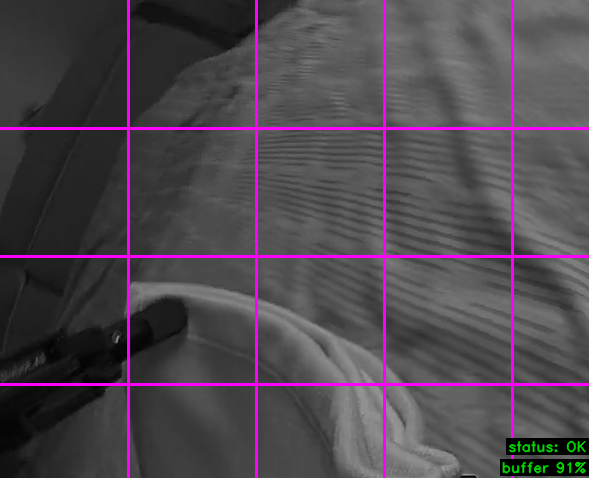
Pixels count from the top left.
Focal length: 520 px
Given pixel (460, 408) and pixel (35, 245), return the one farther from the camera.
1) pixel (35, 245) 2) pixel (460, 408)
1)
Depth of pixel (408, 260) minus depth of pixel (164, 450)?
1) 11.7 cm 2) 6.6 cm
2)
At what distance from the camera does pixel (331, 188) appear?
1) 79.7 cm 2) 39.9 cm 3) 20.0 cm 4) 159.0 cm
2)
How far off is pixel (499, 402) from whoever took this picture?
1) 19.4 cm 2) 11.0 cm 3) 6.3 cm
1)
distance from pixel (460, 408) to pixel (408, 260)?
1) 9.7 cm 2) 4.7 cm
1)
